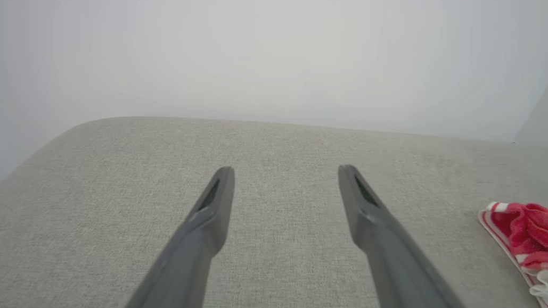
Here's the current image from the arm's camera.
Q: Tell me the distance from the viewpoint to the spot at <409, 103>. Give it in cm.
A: Roughly 62.0 cm from the viewpoint.
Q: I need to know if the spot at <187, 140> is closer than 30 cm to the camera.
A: no
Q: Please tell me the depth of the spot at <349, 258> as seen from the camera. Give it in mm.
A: The depth is 242 mm.
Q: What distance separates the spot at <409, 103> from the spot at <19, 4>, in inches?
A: They're about 33.0 in apart.
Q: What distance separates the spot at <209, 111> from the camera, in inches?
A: About 24.0 in from the camera.
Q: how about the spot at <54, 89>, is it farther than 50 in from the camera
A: no
